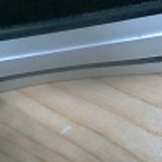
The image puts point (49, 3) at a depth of 0.08 metres.
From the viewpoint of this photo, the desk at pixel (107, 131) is 0.10 metres away.
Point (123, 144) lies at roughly 0.10 metres from the camera.
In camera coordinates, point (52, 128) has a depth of 0.11 metres.
